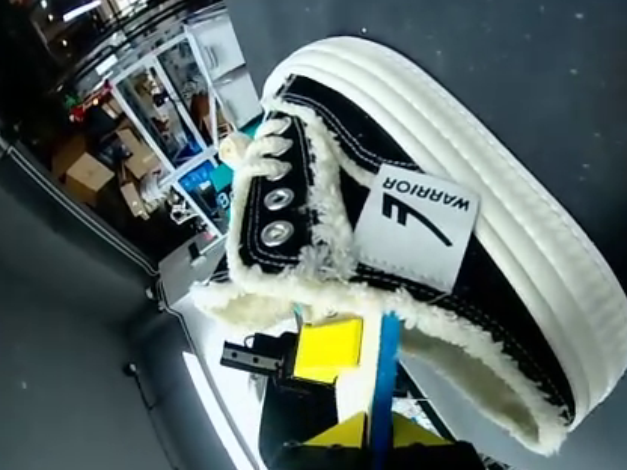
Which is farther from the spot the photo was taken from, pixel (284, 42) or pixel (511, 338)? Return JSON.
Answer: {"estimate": "pixel (284, 42)"}
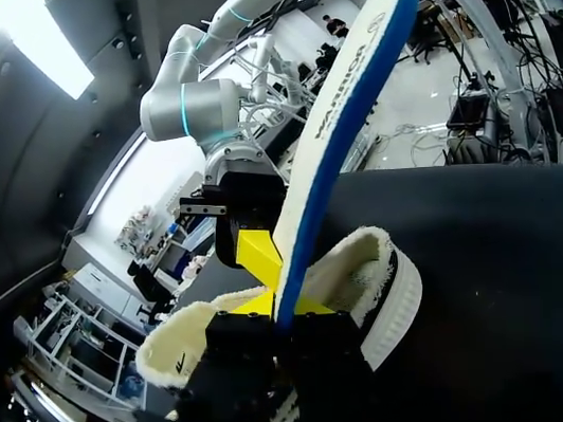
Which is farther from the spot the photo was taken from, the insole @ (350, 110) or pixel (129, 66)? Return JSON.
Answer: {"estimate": "pixel (129, 66)"}
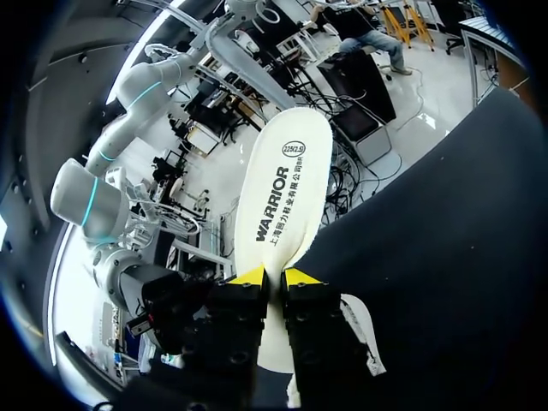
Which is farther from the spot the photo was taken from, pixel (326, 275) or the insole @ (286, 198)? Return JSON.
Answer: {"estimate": "pixel (326, 275)"}
